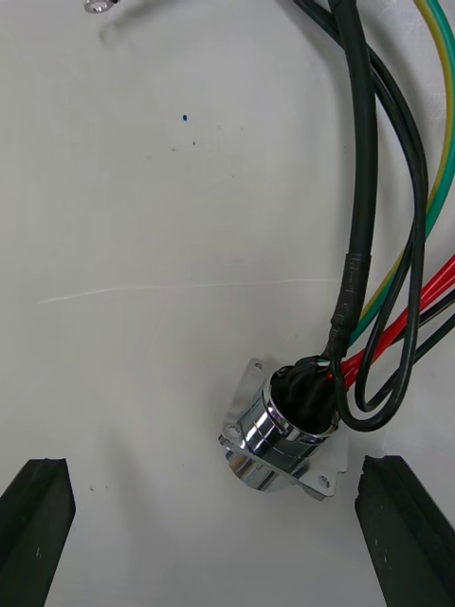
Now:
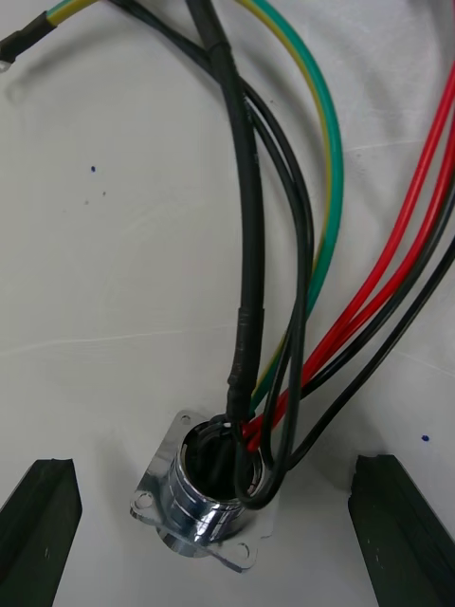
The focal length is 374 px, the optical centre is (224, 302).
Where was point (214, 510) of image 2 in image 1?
[302, 441]
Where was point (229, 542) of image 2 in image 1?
[308, 475]
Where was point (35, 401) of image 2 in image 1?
[94, 344]
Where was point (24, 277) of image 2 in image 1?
[97, 221]
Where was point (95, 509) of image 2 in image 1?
[146, 452]
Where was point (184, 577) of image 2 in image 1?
[231, 518]
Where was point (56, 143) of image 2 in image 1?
[148, 90]
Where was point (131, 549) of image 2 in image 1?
[179, 491]
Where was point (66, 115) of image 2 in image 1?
[162, 62]
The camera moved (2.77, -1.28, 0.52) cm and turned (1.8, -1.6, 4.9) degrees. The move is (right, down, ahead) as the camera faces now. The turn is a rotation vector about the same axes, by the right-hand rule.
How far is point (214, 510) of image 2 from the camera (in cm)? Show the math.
In image 1: (302, 441)
Lens distortion: small
Without the rotation = (302, 441) rotated by (-1.8, 1.6, -4.9) degrees = (326, 448)
Parallax in x = 326 − 214 = 112 px
Pixels from centre = 326 − 224 = 102 px
Depth = (focal length × move right − pixels from centre × move ahead) ÷ parallax = (374 × 2.77 − 102 × 0.52) ÷ 112 = (1035.98 − 53.04) ÷ 112 = 982.94 ÷ 112 = 8.8 cm
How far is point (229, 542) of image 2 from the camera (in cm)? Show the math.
In image 1: (308, 475)
Lens distortion: small
Without the rotation = (308, 475) rotated by (-1.8, 1.6, -4.9) degrees = (336, 482)
Parallax in x = 336 − 229 = 107 px
Pixels from centre = 336 − 224 = 112 px
Depth = (focal length × move right − pixels from centre × move ahead) ÷ parallax = (374 × 2.77 − 112 × 0.52) ÷ 107 = (1035.98 − 58.24) ÷ 107 = 977.74 ÷ 107 = 9.1 cm
